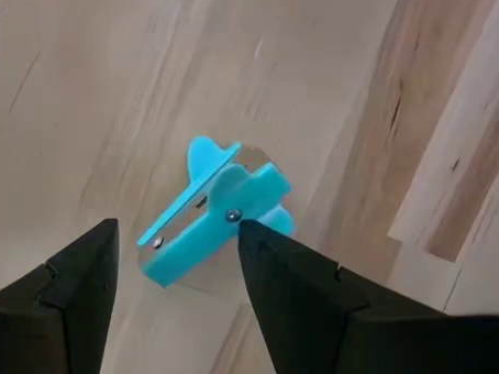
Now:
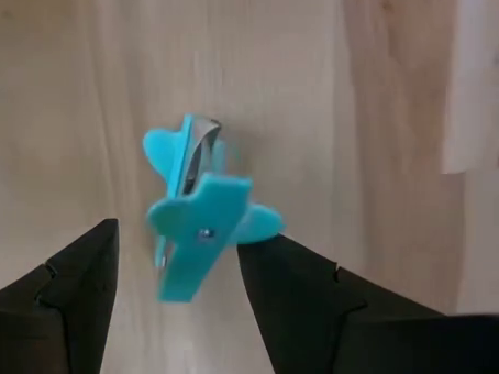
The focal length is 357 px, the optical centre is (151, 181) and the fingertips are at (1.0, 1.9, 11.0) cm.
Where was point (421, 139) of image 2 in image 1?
[384, 200]
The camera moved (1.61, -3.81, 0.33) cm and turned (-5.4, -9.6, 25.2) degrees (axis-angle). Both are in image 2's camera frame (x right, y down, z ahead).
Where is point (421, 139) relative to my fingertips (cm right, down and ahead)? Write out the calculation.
Match in image 1: (384, 200)
Lens distortion: small
With the camera's turn undone = (384, 200) rotated by (5.4, 9.6, -25.2) degrees = (458, 37)
Disparity in y = 37 − 139 = -102 px
Pixels from centre = 37 − 181 = -144 px
Depth = (focal length × move down − pixels from centre × move ahead) / disparity = (357 × (-3.81) − (-144) × 0.33) / (-102) = (-1360.17 − (-47.52)) / (-102) = -1312.65 / (-102) = 12.9 cm
Right of the camera = (x − centre x) × depth / focal length = (421 − 151) × 12.9 / 357 = 9.8 cm
Down from the camera = (y − centre y) × depth / focal length = (139 − 181) × 12.9 / 357 = -1.5 cm
Offset = (right, down, depth) − fingertips = (9.8, -1.5, 12.9) − (1.0, 1.9, 11.0) = (8.8, -3.4, 1.9) cm
Would the fingertips close on that exact spot? no
